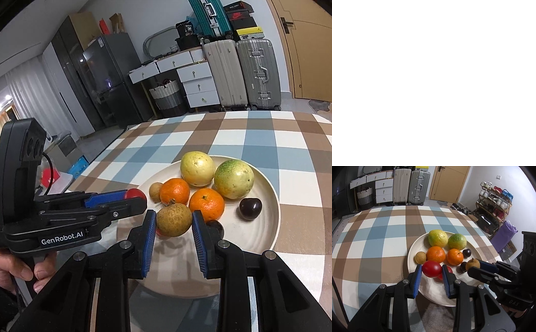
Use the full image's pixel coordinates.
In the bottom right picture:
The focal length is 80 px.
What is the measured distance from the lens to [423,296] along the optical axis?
131mm

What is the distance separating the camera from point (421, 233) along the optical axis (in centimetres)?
24.8

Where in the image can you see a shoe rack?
[495, 202]

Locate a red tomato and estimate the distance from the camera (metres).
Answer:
(431,270), 0.114 metres

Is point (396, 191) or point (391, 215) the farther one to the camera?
point (396, 191)

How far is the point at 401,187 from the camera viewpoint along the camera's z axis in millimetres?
1056

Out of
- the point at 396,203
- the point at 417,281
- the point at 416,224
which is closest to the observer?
the point at 417,281

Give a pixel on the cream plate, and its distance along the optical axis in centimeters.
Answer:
(434, 292), 13.5 centimeters

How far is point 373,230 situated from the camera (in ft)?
0.68

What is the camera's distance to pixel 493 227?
726 millimetres

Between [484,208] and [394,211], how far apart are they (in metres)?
1.55

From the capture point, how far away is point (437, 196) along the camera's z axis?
189.8cm

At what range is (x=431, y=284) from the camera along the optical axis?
147 mm

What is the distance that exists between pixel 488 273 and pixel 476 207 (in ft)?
6.07

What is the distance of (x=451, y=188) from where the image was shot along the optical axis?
1.76m

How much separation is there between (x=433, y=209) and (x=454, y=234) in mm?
264

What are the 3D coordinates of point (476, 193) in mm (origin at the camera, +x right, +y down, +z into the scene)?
(1171, -1372, 1440)

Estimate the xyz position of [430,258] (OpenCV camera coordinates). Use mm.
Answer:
(-2, 25, 159)

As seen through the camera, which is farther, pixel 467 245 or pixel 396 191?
pixel 396 191

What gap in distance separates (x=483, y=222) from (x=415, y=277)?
927 mm
